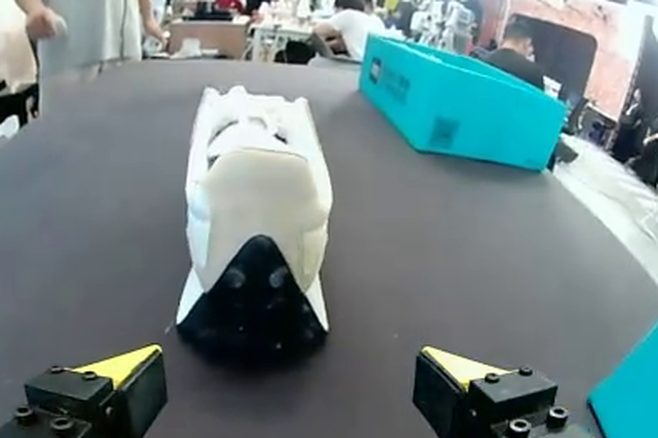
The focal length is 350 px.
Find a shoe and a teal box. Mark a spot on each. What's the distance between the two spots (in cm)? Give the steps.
Shoe: pixel (259, 184), depth ≈ 15.9 cm
Teal box: pixel (452, 104), depth ≈ 45.4 cm
Difference in the image plane ≈ 29.6 cm
Depth difference = 45.4 - 15.9 = 29.5 cm
Total distance = √(difference in the image plane² + depth difference²) = √(29.6² + 29.5²) = 41.8 cm
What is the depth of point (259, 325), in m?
0.184
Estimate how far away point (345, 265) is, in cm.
27.6
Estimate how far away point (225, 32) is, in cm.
245.3
